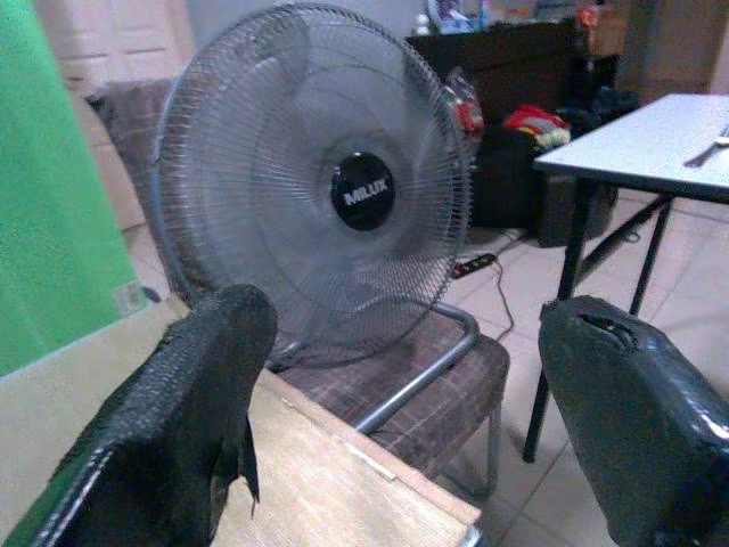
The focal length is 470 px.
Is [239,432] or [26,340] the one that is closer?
[239,432]

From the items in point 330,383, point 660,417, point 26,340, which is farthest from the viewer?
point 330,383

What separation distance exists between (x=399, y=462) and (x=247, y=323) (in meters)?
0.201

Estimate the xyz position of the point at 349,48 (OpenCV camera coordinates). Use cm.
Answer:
(-2.4, -25.5, 52.1)

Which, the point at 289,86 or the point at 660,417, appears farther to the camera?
the point at 289,86

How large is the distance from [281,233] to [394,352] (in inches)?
10.78

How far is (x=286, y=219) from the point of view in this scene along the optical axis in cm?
50.9

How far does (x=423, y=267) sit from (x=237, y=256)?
25.3 cm

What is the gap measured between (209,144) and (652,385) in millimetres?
466

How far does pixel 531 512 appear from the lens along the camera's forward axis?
2.800ft

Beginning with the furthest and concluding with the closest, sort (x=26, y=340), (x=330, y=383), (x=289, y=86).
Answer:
(x=330, y=383) > (x=289, y=86) > (x=26, y=340)

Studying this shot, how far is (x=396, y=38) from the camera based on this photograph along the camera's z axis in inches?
21.71

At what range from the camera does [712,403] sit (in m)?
0.061

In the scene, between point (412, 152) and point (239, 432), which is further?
point (412, 152)

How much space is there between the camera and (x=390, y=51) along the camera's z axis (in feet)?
1.798

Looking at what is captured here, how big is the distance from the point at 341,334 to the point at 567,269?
1.348ft

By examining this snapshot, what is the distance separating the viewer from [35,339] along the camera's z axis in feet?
1.238

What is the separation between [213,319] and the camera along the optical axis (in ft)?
0.259

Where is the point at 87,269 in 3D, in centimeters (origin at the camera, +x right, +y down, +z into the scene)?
(-23.8, -0.4, 38.6)

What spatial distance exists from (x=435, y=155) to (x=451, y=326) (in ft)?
0.895

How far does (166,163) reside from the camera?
0.454 metres

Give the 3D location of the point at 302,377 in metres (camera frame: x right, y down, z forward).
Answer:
(-0.096, 0.146, 0.653)

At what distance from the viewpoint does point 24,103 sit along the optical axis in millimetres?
332
